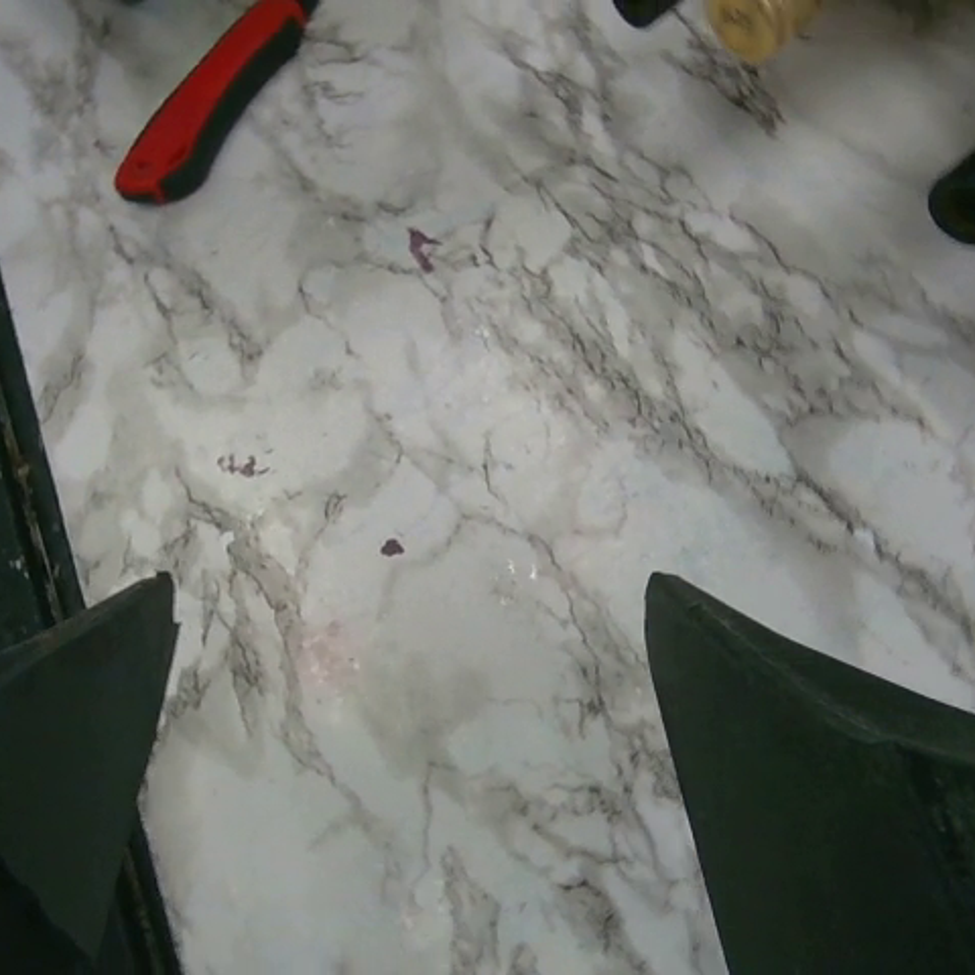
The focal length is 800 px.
| hand lateral shift for the red box cutter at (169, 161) | 5.1 inches left |
| Euclidean distance to the gold-capped bottle from fingertips | 7.8 inches |
